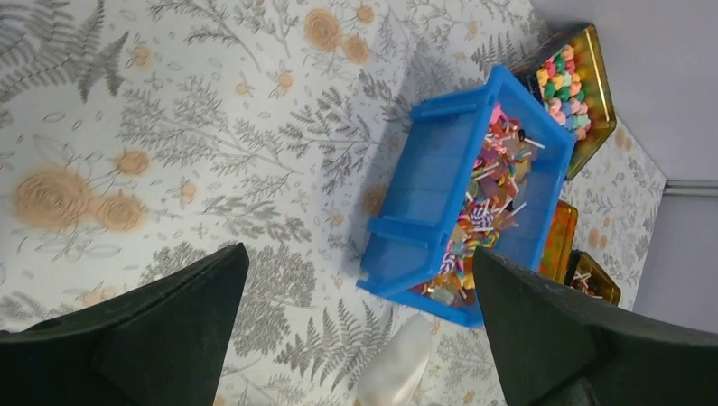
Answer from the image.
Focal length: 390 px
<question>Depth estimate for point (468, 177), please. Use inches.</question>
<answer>Point (468, 177) sits about 13.4in away.</answer>
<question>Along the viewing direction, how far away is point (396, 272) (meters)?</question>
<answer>It's about 0.359m away.</answer>
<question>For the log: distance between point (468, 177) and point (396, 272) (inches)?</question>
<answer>Around 4.2in, point to point.</answer>
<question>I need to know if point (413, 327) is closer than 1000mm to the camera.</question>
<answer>Yes.</answer>
